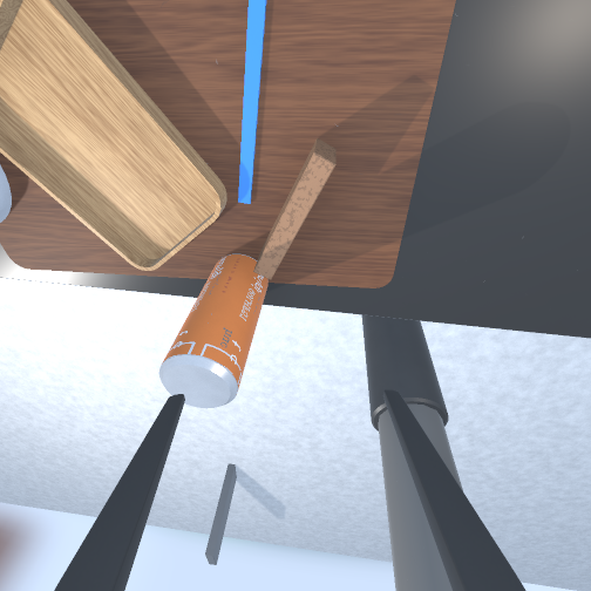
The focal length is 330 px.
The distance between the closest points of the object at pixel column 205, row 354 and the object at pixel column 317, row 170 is 1.1cm.
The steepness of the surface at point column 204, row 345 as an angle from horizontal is 90 degrees.
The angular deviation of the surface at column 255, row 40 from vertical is 90 degrees.
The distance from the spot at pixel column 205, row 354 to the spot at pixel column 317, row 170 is 13.6cm.
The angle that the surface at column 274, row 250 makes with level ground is 0 degrees.
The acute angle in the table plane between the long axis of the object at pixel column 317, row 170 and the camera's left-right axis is 63 degrees.
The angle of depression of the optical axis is 53 degrees.
